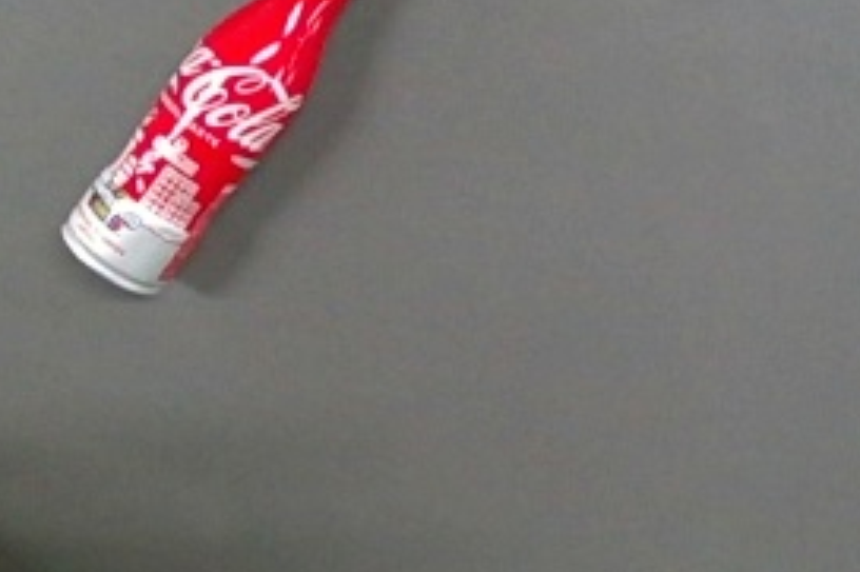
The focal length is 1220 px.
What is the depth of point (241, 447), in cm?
59.2
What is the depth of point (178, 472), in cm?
59.4
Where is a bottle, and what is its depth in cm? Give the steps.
Pixel: (235, 90)
Opposite edges: (181, 68), (275, 137)
Size in pixels = √((275 - 181)² + (137 - 68)²) = 117 px
Real size ≈ 4.9 cm
Depth = focal length × real size / size in pixels = 1220 × 4.9 / 117 = 51.1 cm
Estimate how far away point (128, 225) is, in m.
0.521
